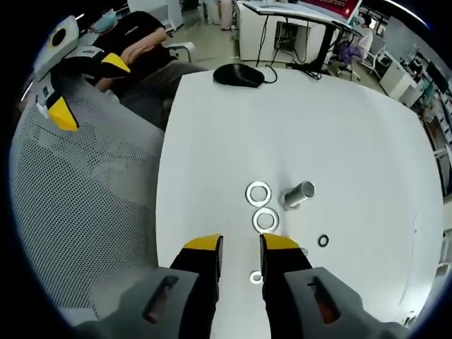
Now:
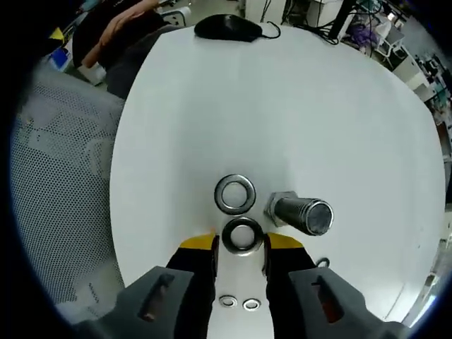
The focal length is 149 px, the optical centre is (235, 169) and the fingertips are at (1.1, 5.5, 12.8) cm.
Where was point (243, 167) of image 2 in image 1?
[261, 175]
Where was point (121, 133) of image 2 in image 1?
[166, 158]
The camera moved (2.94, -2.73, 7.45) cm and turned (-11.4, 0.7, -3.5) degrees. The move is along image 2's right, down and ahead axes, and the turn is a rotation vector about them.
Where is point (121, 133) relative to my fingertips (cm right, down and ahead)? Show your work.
Same point in image 1: (166, 158)
Lens distortion: too large to triangulate
Depth by eye ≈ 14.3 cm
Right of the camera ≈ -14.4 cm
Down from the camera ≈ -4.5 cm
Offset = (right, down, depth) − fingertips = (-14.4, -4.5, 14.3) − (1.1, 5.5, 12.8) = (-15.5, -10.0, 1.5) cm
Would closing now pinch that exact spot? no
